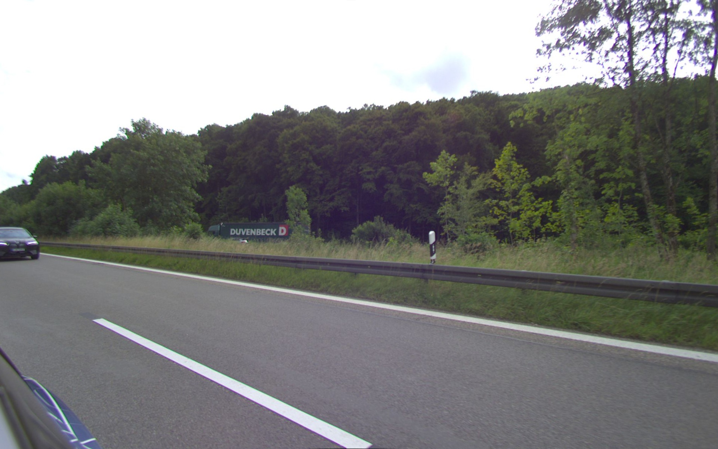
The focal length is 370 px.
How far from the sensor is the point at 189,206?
38.2 metres

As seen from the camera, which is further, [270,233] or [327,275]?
[270,233]

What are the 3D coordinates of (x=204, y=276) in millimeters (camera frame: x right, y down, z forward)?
(-4915, 1703, 12288)

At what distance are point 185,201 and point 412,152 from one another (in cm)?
4537

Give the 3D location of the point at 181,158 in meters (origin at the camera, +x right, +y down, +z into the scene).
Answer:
(-15.66, -5.72, 34.00)

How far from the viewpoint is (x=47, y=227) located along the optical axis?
119ft

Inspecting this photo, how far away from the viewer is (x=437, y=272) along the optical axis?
24.6ft

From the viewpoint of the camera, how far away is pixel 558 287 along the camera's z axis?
6.03 meters

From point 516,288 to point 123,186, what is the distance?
39057 mm

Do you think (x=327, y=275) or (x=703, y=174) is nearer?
(x=327, y=275)

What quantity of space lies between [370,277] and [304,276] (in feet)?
5.99

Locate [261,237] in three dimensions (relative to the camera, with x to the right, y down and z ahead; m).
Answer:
(-12.60, 1.88, 51.08)

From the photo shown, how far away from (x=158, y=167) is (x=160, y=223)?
6.41 metres

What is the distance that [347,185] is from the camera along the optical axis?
7736 cm

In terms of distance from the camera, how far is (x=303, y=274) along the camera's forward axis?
9817mm

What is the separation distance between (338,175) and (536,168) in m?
40.4

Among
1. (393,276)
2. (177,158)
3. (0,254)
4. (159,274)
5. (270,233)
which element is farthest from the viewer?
(270,233)

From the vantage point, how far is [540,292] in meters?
6.46

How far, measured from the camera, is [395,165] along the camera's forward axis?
74375 mm

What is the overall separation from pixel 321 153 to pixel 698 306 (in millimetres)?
76149

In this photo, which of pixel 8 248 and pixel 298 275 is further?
pixel 8 248

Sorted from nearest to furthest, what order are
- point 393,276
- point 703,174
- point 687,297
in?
1. point 687,297
2. point 393,276
3. point 703,174

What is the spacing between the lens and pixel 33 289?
9851 millimetres
